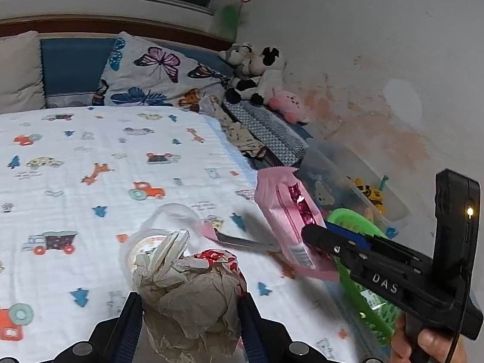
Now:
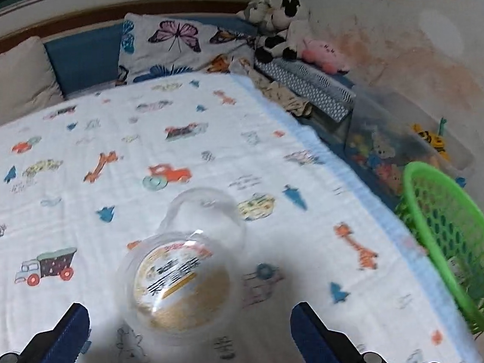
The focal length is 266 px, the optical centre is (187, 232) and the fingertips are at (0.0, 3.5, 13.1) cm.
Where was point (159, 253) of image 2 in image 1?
[146, 242]
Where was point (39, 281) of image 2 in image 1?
[45, 252]
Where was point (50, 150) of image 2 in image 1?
[50, 149]
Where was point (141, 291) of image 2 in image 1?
[131, 265]
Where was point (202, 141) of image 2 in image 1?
[175, 169]
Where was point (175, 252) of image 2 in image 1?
[159, 243]
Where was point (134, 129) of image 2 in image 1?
[122, 148]
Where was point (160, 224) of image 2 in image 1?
[141, 225]
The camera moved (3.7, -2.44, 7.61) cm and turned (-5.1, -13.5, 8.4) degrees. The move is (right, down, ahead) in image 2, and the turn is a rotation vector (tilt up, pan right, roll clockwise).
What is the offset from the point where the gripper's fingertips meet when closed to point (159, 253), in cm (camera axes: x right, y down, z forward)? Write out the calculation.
Same point in image 1: (146, 242)
Lens distortion: small
With the camera's turn undone = (146, 242) rotated by (5.1, 13.5, -8.4) degrees = (209, 220)
Parallax in x = 209 − 159 = 50 px
Pixels from centre = 209 − 187 = 22 px
Depth = (focal length × move right − pixels from centre × move ahead) / parallax = (266 × 3.7 − 22 × 7.61) / 50 = (984.2 − 167.42) / 50 = 816.78 / 50 = 16.3 cm
Right of the camera = (x − centre x) × depth / focal length = (159 − 187) × 16.3 / 266 = -1.7 cm
Down from the camera = (y − centre y) × depth / focal length = (253 − 232) × 16.3 / 266 = 1.3 cm
From the fingertips = (right, down, depth) − fingertips = (-1.7, 1.3, 16.3) − (0.0, 3.5, 13.1) = (-1.7, -2.2, 3.2) cm
If I closed now, would that point be between the fingertips? no
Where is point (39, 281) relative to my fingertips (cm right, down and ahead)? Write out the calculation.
Same point in image 1: (45, 252)
Lens distortion: significant, but it mostly cancels in the depth
With the camera's turn undone = (45, 252) rotated by (5.1, 13.5, -8.4) degrees = (120, 242)
Parallax in x = 120 − 39 = 81 px
Pixels from centre = 120 − 187 = -67 px
Depth = (focal length × move right − pixels from centre × move ahead) / parallax = (266 × 3.7 − (-67) × 7.61) / 81 = (984.2 − (-509.87)) / 81 = 1494.07 / 81 = 18.4 cm
Right of the camera ≈ -11.7 cm
Down from the camera ≈ 3.8 cm
From the fingertips = (right, down, depth) − fingertips = (-11.7, 3.8, 18.4) − (0.0, 3.5, 13.1) = (-11.7, 0.3, 5.3) cm
If I closed now, would that point be between the fingertips? no
